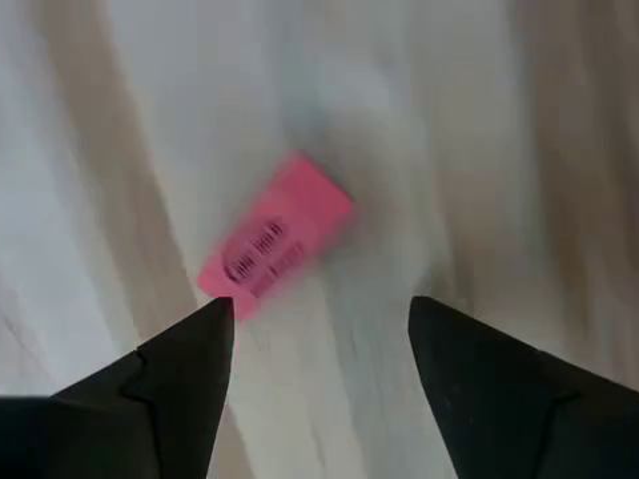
Question: What's the planar correction from the current tool axis to the pink eraser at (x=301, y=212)?
Answer: Left: 0.6 cm, up: 2.6 cm

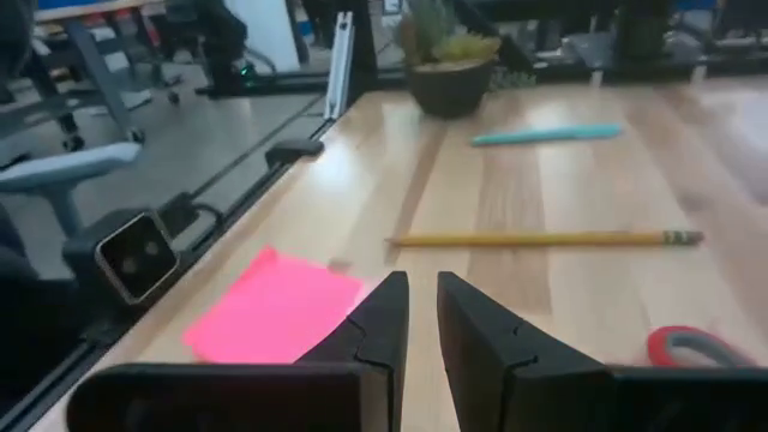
Question: What's the planar correction from the current tool axis to the teal pen?
Answer: Right: 18.7 cm, up: 0.4 cm

